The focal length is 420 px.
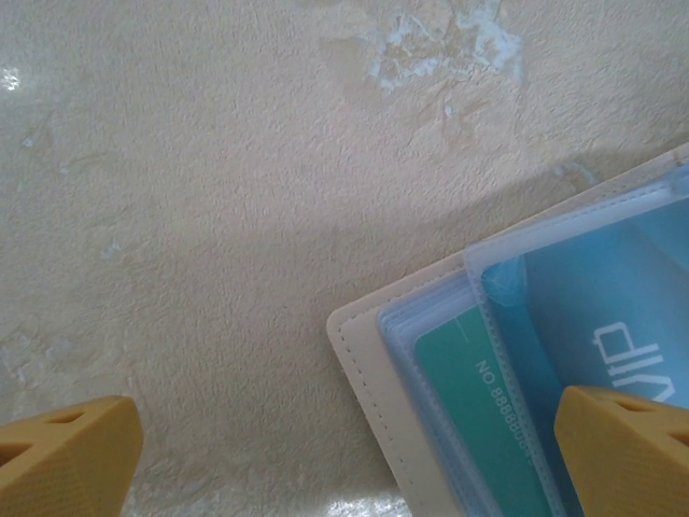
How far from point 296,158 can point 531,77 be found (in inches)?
2.65

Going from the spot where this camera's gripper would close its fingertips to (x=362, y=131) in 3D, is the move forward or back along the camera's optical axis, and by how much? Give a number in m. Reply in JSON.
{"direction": "forward", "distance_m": 0.018}

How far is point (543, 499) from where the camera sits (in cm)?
9.7

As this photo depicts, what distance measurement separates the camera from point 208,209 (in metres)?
0.110

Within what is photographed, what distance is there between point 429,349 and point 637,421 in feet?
0.136

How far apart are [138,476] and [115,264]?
0.055 meters

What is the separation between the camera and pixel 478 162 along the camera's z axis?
0.111m

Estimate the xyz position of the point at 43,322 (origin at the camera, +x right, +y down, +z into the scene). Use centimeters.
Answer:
(-7.7, 1.7, 10.8)

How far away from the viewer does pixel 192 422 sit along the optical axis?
10.8cm

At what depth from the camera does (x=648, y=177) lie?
112 mm

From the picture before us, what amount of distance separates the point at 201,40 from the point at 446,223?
0.081 m

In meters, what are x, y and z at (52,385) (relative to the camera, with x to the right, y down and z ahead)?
(-0.074, 0.033, 0.107)

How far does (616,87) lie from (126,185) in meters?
0.134

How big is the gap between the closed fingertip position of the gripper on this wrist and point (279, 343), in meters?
0.025

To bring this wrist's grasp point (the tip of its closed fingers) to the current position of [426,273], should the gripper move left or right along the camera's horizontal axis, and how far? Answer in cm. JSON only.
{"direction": "right", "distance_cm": 2.2}

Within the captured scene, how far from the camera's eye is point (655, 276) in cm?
9.5

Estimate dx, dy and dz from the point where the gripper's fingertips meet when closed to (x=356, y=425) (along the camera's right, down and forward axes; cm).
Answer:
(0.4, 1.0, 1.5)

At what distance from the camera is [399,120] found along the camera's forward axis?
112mm

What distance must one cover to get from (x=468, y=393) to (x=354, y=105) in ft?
0.257

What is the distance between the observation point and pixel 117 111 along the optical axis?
0.110m

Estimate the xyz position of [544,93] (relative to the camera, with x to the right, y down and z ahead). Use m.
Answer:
(0.055, -0.044, 0.113)

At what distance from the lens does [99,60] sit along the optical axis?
0.111 metres
